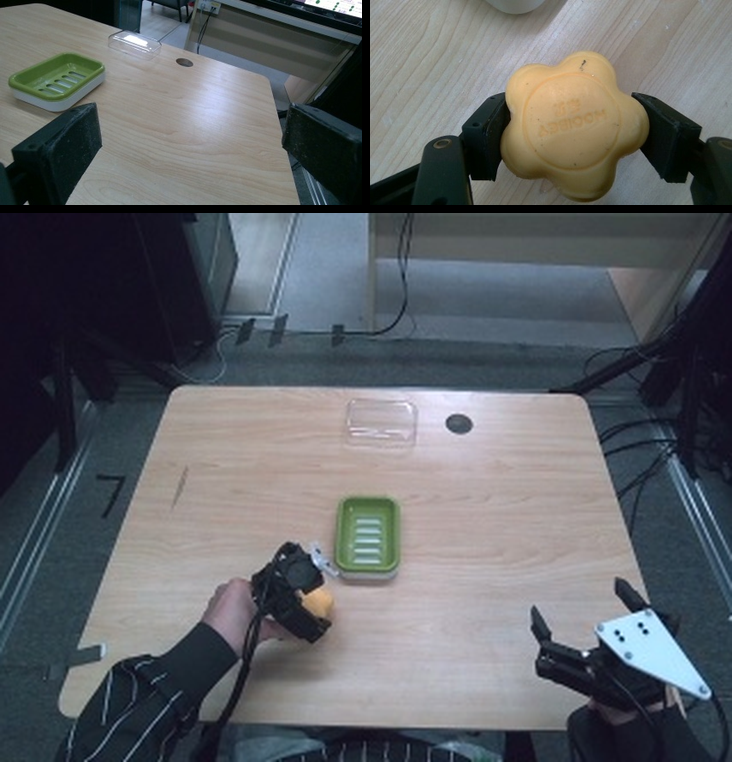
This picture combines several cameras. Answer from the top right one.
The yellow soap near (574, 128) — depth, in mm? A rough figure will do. 58
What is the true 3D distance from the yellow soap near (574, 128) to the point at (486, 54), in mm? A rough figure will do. 90
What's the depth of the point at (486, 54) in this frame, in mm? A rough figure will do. 122
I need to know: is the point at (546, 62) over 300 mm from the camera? Nope.
